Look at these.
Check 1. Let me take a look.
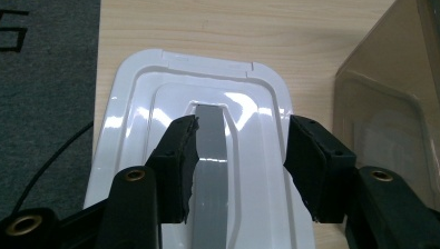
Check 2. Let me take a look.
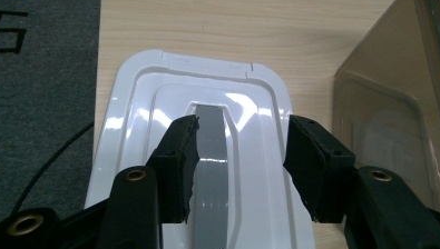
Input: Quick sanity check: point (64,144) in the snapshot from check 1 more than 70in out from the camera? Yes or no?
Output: No
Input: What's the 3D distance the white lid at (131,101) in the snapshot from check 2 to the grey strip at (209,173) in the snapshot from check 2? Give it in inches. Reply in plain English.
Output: The distance of the white lid at (131,101) in the snapshot from check 2 from the grey strip at (209,173) in the snapshot from check 2 is about 3.8in.
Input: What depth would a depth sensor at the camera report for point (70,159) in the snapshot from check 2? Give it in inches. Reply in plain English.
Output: The range from the camera to point (70,159) in the snapshot from check 2 is 29.3in.
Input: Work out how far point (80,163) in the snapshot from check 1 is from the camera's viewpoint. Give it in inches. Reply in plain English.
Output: In camera coordinates, point (80,163) in the snapshot from check 1 has a depth of 29.3in.
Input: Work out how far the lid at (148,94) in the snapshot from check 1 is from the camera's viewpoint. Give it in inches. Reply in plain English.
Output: The distance between the lens and the lid at (148,94) in the snapshot from check 1 is 8.7in.
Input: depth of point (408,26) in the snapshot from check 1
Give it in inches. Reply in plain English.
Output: The camera sees point (408,26) in the snapshot from check 1 at a depth of 7.1in.
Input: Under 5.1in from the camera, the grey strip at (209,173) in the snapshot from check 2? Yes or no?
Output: No
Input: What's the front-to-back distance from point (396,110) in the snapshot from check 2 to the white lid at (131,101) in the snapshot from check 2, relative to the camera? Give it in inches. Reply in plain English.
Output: Measured from the camera, the white lid at (131,101) in the snapshot from check 2 sits behind point (396,110) in the snapshot from check 2 by 1.7in.
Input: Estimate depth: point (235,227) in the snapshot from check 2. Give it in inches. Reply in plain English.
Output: In camera coordinates, point (235,227) in the snapshot from check 2 has a depth of 7.4in.
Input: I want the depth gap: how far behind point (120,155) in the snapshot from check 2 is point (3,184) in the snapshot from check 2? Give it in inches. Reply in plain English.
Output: From the camera, point (3,184) in the snapshot from check 2 is more distant than point (120,155) in the snapshot from check 2 by 19.0in.
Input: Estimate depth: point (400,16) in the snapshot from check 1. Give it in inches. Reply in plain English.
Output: Point (400,16) in the snapshot from check 1 lies at roughly 7.6in from the camera.
